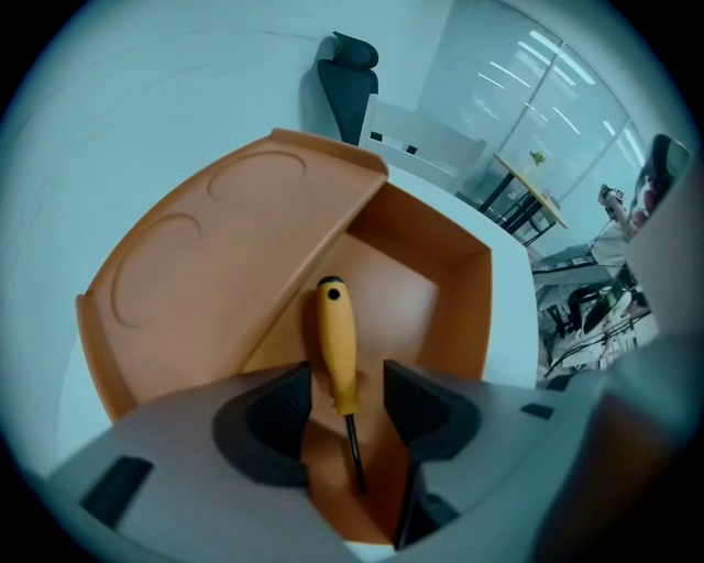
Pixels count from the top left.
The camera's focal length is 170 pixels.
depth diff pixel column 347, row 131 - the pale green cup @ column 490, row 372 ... Not in view.
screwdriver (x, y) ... column 338, row 343
